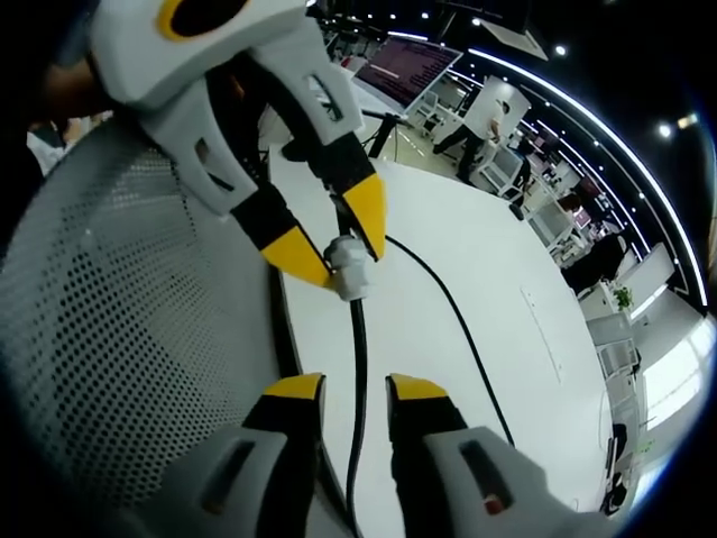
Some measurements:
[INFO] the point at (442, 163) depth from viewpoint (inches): 142.4
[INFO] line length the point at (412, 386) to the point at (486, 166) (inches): 134.4
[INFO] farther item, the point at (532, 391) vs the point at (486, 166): point at (486, 166)
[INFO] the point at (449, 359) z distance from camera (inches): 12.3
